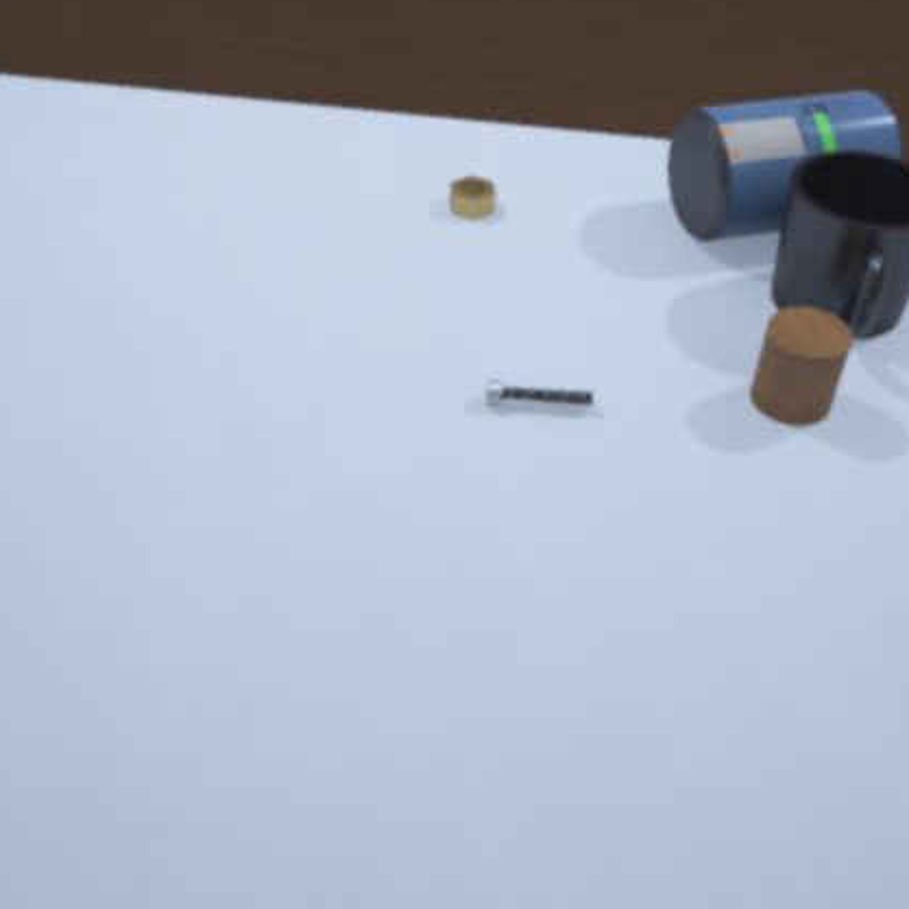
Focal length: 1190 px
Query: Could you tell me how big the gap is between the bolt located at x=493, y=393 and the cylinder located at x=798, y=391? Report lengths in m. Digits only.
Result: 0.078
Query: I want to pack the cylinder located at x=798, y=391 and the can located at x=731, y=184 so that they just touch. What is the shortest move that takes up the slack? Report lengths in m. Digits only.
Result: 0.094
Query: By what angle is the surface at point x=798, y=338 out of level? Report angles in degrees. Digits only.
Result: 1
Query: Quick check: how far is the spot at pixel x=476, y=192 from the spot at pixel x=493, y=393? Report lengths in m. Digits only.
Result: 0.189
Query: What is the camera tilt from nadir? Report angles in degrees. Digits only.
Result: 46
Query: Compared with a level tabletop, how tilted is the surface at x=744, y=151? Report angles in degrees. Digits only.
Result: 41
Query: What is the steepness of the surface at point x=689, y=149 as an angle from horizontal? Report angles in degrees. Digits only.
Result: 90
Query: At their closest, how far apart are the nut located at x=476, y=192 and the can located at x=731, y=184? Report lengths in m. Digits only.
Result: 0.102
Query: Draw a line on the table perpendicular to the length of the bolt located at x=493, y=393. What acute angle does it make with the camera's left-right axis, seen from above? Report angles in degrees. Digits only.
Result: 89
